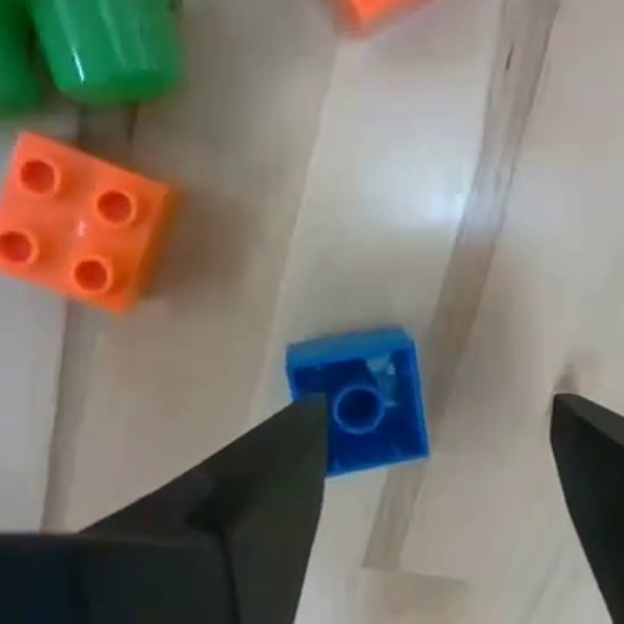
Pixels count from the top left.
Is it a move to the right to line the TCP up with the tiny blue one-stud block at (356, 403)? Write 1 for yes and 0 for no.
0

How far must you still advance to be level with the tiny blue one-stud block at (356, 403) (centimeters)?
approximately 3.0 centimeters

